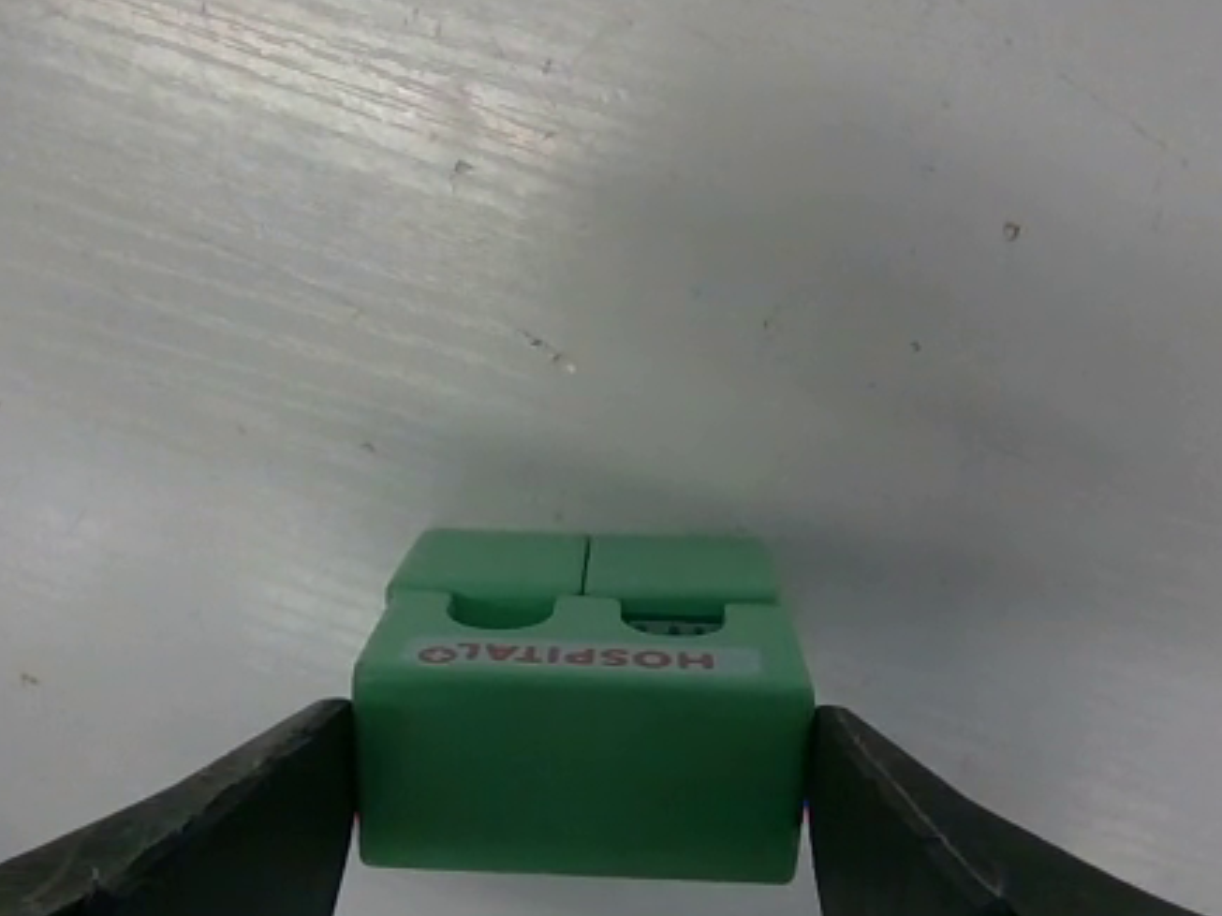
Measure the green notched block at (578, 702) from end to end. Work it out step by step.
Real size ~ 5.7 cm
Edge pixels: (354, 694), (809, 712)
Size in the image = sqrt((809 - 354)**2 + (712 - 694)**2) = 455 px
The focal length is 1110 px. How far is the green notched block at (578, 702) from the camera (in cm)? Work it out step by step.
Depth = focal length * real size / size in the image = 1110 * 5.7 / 455 = 13.9 cm
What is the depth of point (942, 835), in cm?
9.7
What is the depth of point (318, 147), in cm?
17.3
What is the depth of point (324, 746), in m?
0.135
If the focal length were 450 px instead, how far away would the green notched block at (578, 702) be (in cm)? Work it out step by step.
Depth = focal length * real size / size in the image = 450 * 5.7 / 455 = 5.6 cm
